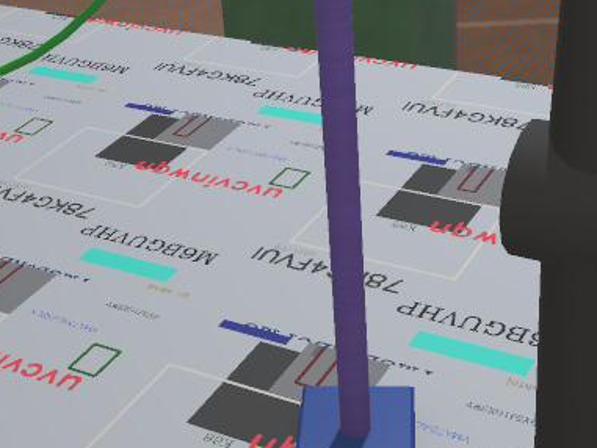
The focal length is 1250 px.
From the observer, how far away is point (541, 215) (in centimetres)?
49.7

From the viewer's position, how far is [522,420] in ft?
2.26

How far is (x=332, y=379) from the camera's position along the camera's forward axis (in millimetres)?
729

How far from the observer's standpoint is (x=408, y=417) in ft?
2.21

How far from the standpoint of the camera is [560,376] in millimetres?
539

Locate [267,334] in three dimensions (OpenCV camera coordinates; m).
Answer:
(-0.019, 0.068, 0.772)

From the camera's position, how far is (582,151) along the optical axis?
1.596 ft

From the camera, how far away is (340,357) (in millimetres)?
638

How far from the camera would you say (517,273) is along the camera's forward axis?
0.81m

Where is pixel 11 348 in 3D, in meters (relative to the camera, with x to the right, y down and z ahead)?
(-0.178, 0.077, 0.775)

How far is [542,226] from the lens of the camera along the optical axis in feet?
1.63
